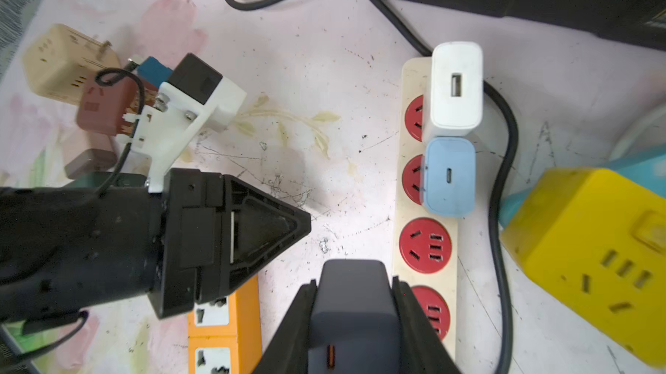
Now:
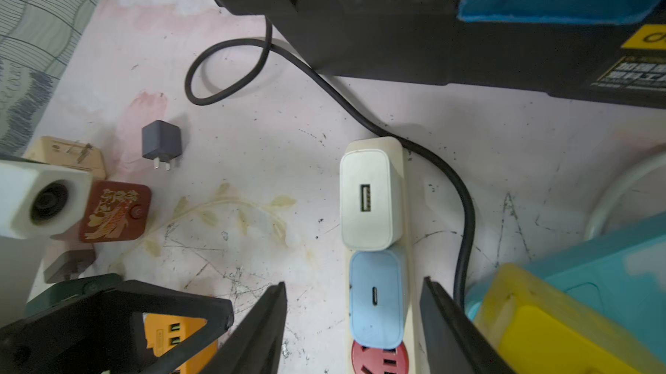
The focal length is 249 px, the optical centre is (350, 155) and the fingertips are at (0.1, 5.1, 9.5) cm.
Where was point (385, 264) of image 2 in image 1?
[460, 149]
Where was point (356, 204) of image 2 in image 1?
[447, 90]
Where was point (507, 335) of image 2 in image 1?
[575, 194]
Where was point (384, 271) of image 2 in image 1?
[460, 155]
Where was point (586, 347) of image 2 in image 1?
[647, 196]
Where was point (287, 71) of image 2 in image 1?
out of view
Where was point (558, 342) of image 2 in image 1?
[620, 196]
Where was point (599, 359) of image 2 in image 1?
[657, 204]
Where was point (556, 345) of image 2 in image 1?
[618, 198]
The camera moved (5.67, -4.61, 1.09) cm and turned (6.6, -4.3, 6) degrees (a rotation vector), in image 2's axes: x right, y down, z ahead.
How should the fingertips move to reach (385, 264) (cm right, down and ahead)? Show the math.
In image 1: (460, 149)
Lens distortion: small
Without the rotation = (460, 149) rotated by (-6.6, 4.3, -6) degrees = (484, 165)
Parallax in x = 484 - 385 = 99 px
Pixels from centre = 484 - 350 = 134 px
Depth = (focal length · move right - pixels from centre · move ahead) / parallax = (249 · 5.67 - 134 · 1.09) / 99 = (1411.83 - 146.06) / 99 = 1265.77 / 99 = 12.8 cm
Right of the camera ≈ 1.8 cm
Down from the camera ≈ 5.2 cm
From the fingertips = (right, down, depth) - fingertips = (1.8, 5.2, 12.8) - (0.1, 5.1, 9.5) = (1.7, 0.1, 3.3) cm
Between the fingers? no
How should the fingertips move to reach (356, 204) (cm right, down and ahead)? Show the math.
In image 1: (447, 90)
Lens distortion: small
Without the rotation = (447, 90) rotated by (-6.6, 4.3, -6) degrees = (460, 108)
Parallax in x = 460 - 356 = 104 px
Pixels from centre = 460 - 350 = 110 px
Depth = (focal length · move right - pixels from centre · move ahead) / parallax = (249 · 5.67 - 110 · 1.09) / 104 = (1411.83 - 119.9) / 104 = 1291.93 / 104 = 12.4 cm
Right of the camera = (x - centre x) · depth / focal length = (356 - 350) · 12.4 / 249 = 0.3 cm
Down from the camera = (y - centre y) · depth / focal length = (204 - 155) · 12.4 / 249 = 2.4 cm
From the fingertips = (right, down, depth) - fingertips = (0.3, 2.4, 12.4) - (0.1, 5.1, 9.5) = (0.2, -2.7, 2.9) cm
Between the fingers? no
